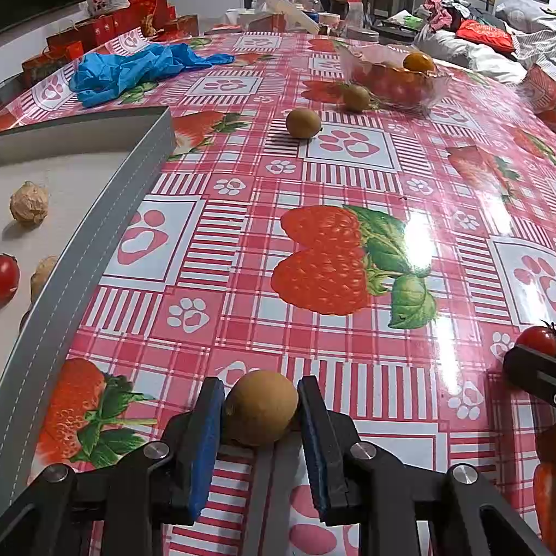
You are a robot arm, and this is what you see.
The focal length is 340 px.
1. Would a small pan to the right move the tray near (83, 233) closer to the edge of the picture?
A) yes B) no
A
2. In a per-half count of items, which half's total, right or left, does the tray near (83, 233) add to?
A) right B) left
B
